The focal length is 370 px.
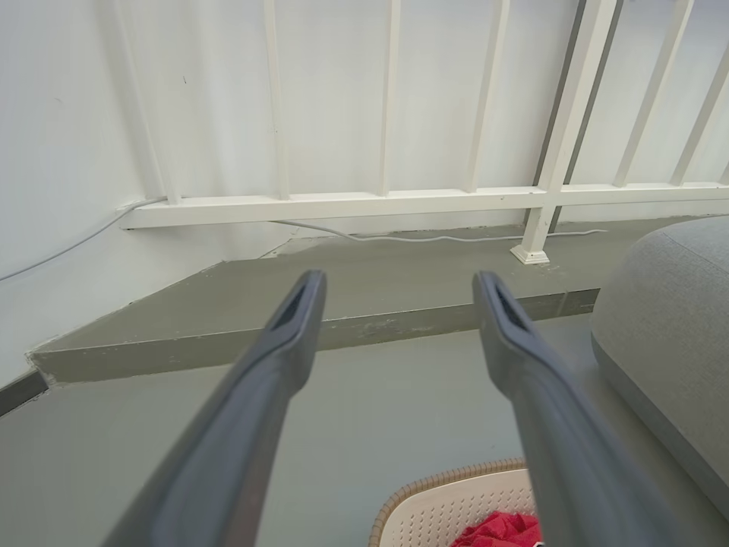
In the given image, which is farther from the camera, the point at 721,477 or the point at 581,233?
the point at 581,233

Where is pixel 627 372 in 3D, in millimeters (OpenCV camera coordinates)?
(414, 157, 560)

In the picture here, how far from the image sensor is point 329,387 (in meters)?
0.666

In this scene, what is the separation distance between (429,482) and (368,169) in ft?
2.458

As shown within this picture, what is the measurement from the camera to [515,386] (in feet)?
0.260

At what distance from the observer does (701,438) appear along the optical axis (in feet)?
1.461

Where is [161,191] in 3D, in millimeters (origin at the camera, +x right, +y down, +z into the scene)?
(-359, -145, 668)

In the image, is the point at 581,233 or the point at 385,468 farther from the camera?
the point at 581,233

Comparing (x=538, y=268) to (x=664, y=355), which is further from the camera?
(x=538, y=268)

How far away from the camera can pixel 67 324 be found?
64.2cm

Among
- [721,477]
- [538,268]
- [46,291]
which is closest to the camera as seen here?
[721,477]

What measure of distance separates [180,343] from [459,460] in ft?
1.630

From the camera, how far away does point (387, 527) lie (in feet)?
1.182

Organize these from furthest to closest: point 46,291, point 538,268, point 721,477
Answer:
point 538,268 → point 46,291 → point 721,477

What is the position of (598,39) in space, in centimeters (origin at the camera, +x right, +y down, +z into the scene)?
(43.8, -44.2, 64.8)

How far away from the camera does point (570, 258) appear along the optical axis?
3.005 ft

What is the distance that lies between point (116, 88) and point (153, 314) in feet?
1.258

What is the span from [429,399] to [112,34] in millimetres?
749

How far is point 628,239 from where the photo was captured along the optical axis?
3.340 ft

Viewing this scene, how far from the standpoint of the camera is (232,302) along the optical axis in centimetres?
74.0

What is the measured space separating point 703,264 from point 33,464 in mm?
969

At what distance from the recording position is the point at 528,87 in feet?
2.989

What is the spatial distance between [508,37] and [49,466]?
3.884 ft
